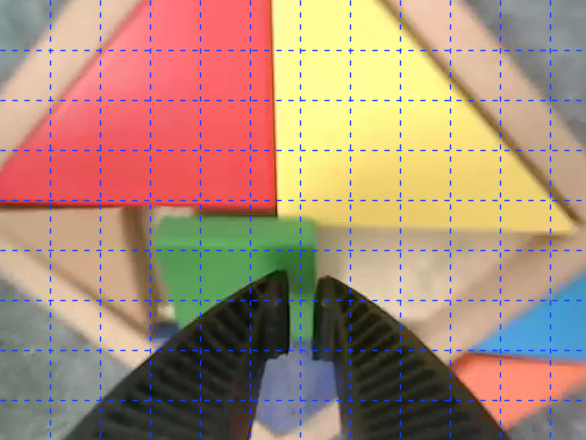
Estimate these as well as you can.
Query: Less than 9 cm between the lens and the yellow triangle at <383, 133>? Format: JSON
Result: {"estimate": false}
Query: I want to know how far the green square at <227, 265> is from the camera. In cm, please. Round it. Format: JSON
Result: {"estimate_cm": 12}
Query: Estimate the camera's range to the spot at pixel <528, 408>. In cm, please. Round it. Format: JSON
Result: {"estimate_cm": 15}
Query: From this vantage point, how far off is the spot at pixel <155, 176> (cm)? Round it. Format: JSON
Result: {"estimate_cm": 12}
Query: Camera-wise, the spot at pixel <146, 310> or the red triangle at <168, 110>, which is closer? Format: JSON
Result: {"estimate": "red triangle at <168, 110>"}
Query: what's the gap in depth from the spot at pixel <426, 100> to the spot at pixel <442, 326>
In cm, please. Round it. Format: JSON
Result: {"estimate_cm": 3}
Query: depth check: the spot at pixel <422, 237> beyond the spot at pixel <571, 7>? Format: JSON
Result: {"estimate": true}
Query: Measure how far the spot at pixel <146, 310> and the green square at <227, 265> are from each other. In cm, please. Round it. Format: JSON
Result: {"estimate_cm": 4}
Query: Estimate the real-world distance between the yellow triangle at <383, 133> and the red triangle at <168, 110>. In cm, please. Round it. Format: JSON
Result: {"estimate_cm": 5}
